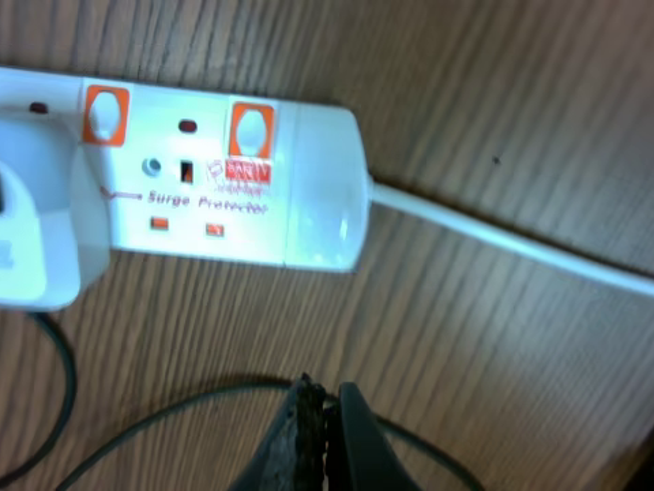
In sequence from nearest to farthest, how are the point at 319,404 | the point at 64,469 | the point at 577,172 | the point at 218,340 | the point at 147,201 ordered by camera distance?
the point at 319,404, the point at 147,201, the point at 577,172, the point at 218,340, the point at 64,469

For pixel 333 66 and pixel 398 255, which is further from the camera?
pixel 398 255

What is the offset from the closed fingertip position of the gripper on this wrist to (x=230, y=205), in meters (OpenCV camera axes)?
(-0.039, -0.050, 0.080)

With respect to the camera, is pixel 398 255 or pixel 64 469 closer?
pixel 398 255

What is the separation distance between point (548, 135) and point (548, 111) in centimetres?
1.1

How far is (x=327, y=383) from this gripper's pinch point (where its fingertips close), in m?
0.15

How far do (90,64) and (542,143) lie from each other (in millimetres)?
194

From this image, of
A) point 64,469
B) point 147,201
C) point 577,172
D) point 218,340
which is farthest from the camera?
point 64,469

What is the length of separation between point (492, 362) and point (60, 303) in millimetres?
202

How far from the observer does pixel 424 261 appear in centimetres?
21.1

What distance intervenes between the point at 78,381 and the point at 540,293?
0.24 metres

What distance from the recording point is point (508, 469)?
0.26m

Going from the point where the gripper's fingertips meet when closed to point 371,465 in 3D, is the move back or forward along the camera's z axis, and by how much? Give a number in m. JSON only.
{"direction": "back", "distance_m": 0.034}

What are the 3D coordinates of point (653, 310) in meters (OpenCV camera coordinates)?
(0.167, 0.033, 0.221)

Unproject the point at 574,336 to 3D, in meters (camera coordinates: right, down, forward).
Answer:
(0.129, 0.047, 0.227)

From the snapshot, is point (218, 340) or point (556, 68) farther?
point (218, 340)

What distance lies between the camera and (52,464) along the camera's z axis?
255mm

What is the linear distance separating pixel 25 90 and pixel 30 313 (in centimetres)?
11.2

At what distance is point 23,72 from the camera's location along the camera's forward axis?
0.16 metres

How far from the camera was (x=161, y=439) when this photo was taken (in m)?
0.25

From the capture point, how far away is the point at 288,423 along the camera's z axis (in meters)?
0.07

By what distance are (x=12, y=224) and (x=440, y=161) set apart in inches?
6.42

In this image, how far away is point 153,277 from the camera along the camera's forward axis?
0.701 ft

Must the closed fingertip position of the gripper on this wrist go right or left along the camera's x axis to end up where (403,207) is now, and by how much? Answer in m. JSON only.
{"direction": "right", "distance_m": 0.031}

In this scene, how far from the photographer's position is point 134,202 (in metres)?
0.17

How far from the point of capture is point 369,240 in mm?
207

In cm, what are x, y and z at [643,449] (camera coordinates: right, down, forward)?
(18.7, 12.0, 25.6)
